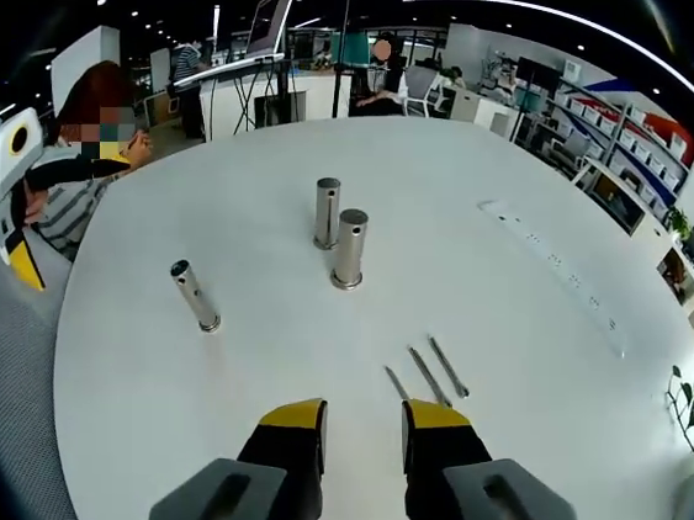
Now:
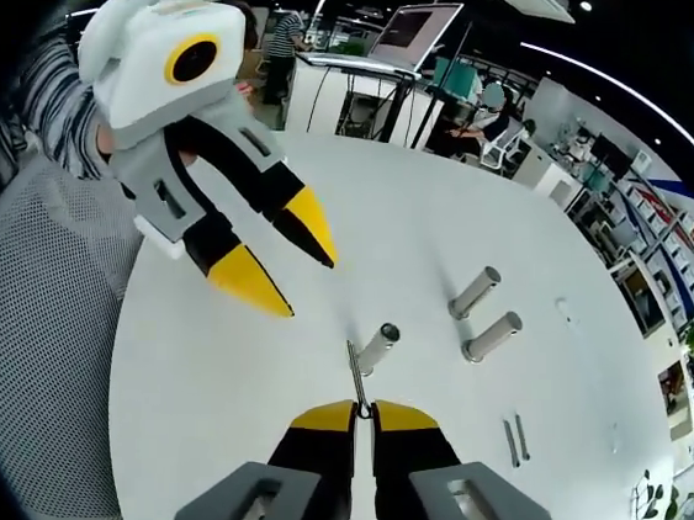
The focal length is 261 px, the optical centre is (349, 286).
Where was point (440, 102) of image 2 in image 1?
[346, 77]
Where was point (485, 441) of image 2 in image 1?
[378, 381]
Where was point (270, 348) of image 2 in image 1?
[138, 329]
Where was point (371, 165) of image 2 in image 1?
[246, 151]
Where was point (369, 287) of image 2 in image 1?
[221, 252]
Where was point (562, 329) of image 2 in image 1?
[493, 229]
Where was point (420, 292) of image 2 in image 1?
[277, 238]
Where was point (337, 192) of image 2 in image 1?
[206, 185]
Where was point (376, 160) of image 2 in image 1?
[252, 145]
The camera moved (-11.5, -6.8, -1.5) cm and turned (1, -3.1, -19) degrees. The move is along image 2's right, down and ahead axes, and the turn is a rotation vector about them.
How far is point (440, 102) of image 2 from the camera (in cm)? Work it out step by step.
In image 1: (346, 77)
Lens distortion: too large to triangulate
Depth by eye ≈ 156.4 cm
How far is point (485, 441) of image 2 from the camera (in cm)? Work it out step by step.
In image 1: (378, 381)
Lens distortion: too large to triangulate
Depth by eye ≈ 17.9 cm
